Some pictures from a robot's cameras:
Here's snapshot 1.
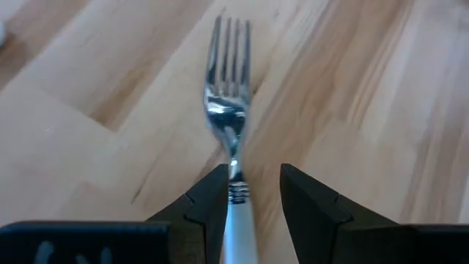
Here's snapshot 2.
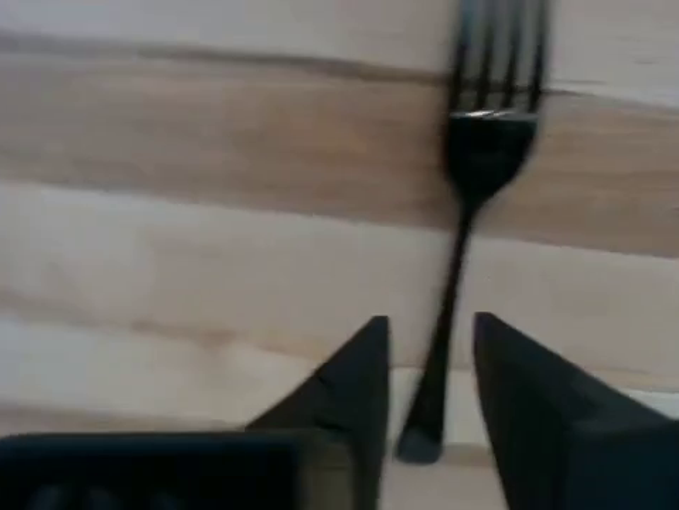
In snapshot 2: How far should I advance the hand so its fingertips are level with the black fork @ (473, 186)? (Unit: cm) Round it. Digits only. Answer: 3
